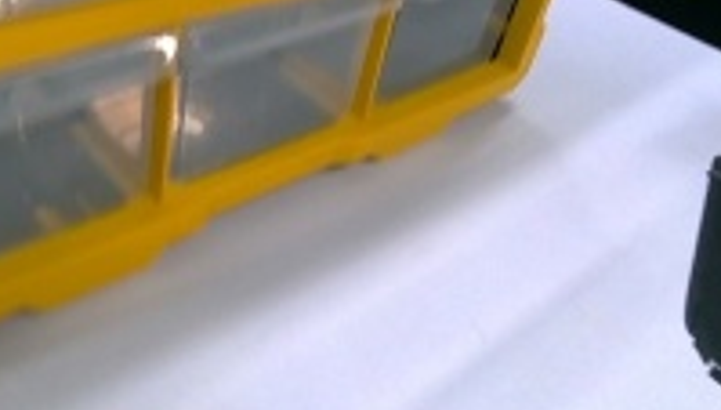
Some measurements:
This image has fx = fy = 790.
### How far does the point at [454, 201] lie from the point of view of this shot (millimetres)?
403 mm

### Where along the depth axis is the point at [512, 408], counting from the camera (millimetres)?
314 mm

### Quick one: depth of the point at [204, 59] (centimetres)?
27.3 cm

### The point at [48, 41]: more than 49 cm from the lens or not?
no

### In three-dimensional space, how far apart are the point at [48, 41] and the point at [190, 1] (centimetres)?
5.4 cm

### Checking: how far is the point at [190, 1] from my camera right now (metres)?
0.259 m

